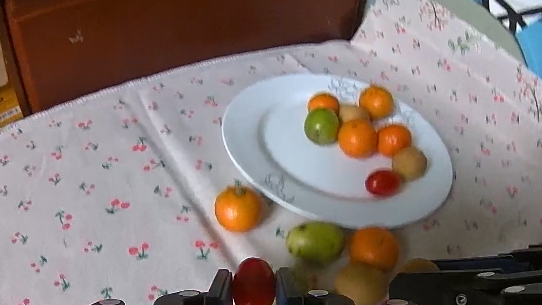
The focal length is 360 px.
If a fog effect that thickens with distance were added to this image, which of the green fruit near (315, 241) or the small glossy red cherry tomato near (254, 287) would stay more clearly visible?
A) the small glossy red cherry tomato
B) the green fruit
A)
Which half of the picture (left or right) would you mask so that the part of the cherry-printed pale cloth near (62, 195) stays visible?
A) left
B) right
B)
